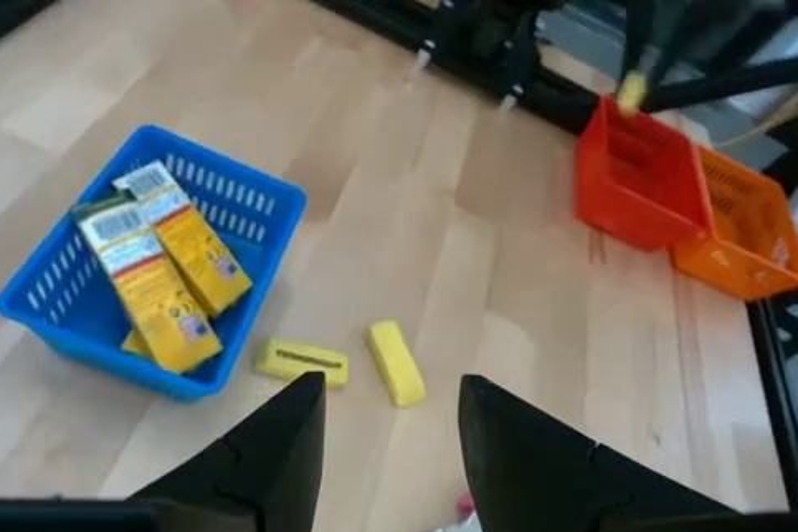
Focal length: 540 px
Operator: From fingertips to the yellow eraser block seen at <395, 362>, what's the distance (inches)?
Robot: 9.9
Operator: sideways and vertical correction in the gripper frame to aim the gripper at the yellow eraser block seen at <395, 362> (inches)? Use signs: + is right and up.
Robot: (1.0, -4.1)
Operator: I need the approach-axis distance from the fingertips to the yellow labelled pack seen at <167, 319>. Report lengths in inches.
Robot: 6.8
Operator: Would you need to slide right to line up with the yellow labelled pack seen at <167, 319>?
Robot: No
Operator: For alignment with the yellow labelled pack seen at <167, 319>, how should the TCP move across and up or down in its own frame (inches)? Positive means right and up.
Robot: (-4.1, -2.1)
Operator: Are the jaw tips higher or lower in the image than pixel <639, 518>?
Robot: Higher
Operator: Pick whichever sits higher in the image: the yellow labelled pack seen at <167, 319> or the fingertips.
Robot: The yellow labelled pack seen at <167, 319>
